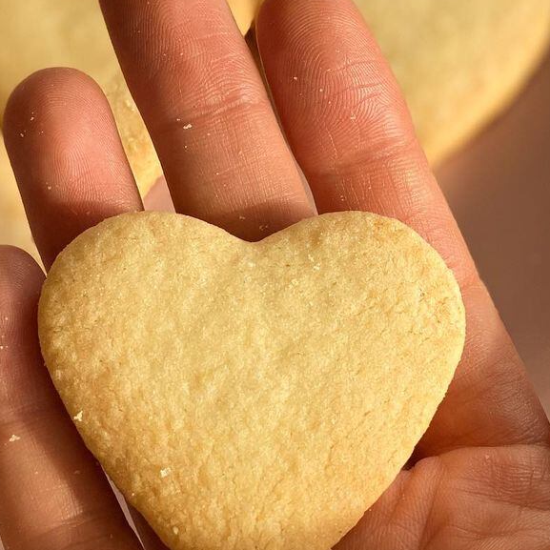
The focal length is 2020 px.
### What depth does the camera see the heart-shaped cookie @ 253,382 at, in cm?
27.2

